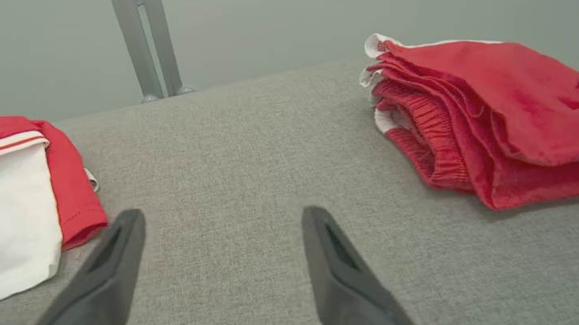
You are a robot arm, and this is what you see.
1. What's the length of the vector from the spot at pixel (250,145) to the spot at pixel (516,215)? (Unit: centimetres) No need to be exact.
18 centimeters.
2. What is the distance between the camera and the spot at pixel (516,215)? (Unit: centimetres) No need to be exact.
25 centimeters.
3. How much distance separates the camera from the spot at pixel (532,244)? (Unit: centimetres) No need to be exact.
23 centimeters.
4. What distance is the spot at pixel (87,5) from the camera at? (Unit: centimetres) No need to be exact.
62 centimeters.
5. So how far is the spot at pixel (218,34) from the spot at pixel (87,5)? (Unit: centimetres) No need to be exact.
23 centimeters.
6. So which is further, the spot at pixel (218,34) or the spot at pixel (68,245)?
The spot at pixel (218,34).
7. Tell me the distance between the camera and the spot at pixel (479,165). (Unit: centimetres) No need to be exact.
24 centimeters.
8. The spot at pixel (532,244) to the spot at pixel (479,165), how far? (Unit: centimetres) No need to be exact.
5 centimeters.
